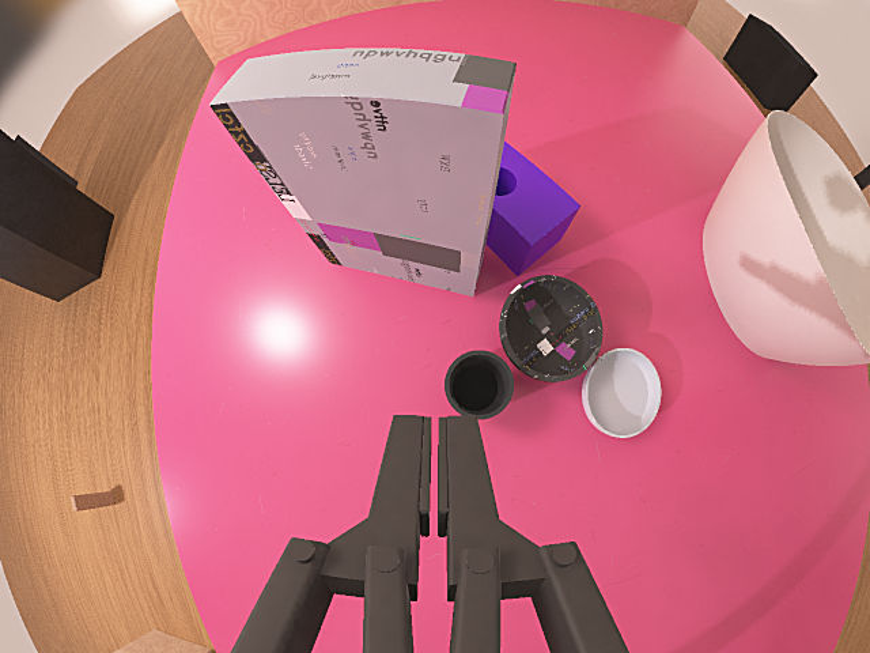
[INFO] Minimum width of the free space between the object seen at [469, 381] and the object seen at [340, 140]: 52 mm
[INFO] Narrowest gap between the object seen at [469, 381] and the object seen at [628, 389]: 63 mm
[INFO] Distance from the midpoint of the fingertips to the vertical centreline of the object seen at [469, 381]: 31 mm
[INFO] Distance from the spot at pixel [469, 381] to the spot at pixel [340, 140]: 196 mm
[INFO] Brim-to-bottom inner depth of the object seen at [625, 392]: 14 mm
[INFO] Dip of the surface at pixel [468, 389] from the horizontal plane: 0 deg
